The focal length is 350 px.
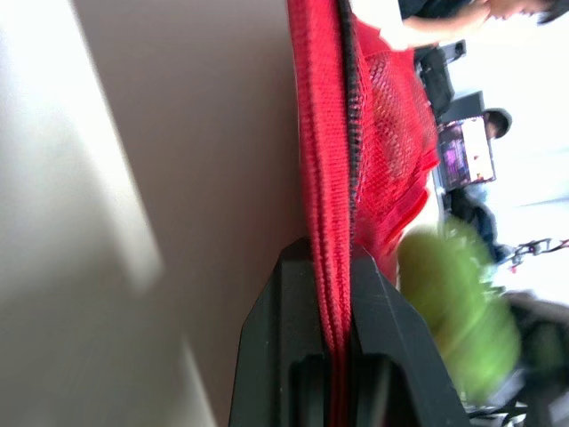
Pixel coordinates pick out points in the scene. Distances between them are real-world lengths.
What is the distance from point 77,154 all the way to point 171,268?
33 mm

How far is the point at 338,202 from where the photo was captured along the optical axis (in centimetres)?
6.4

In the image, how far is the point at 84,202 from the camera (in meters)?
0.07

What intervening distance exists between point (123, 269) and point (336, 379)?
0.168 ft

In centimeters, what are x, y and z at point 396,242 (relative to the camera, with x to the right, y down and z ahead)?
(4.3, 1.1, 13.9)

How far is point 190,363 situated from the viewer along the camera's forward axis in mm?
82

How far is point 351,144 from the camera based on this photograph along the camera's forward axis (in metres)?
0.07

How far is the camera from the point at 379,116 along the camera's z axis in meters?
0.12

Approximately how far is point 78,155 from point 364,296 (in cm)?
6.7

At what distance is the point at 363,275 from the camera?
68 mm

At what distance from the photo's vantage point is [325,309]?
0.06m

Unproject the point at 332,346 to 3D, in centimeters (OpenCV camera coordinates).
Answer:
(0.8, 2.3, 6.0)

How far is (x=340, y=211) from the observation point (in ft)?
0.21

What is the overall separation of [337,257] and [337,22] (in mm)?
44

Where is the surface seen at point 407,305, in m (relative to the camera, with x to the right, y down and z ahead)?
(0.022, 0.017, 0.064)

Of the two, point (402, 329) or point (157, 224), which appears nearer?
point (402, 329)

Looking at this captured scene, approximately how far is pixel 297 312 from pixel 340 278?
10mm

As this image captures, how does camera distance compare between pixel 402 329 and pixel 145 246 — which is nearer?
pixel 402 329

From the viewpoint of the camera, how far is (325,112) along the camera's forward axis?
6.2 centimetres
